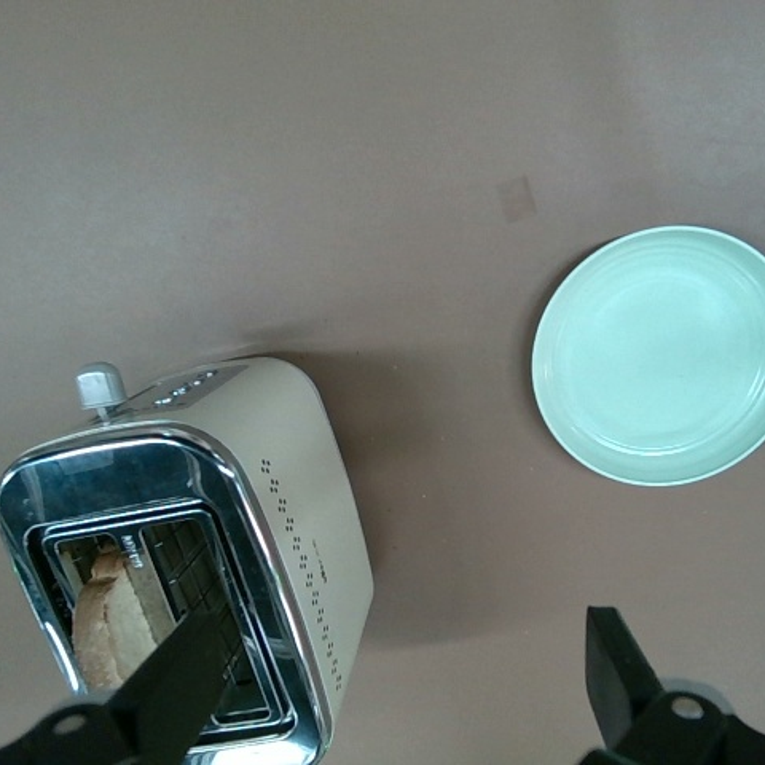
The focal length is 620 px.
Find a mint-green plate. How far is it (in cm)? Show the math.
Position in the image: (670, 346)
Edge pixels: (668, 227), (668, 485)
Size in the image = 485 - 227 = 258 px
Actual size ≈ 20.1 cm
Distance = focal length · actual size / size in the image = 620 · 20.1 / 258 = 48.3 cm
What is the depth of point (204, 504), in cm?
33.2
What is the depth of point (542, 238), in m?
0.461
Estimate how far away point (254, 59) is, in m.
0.435
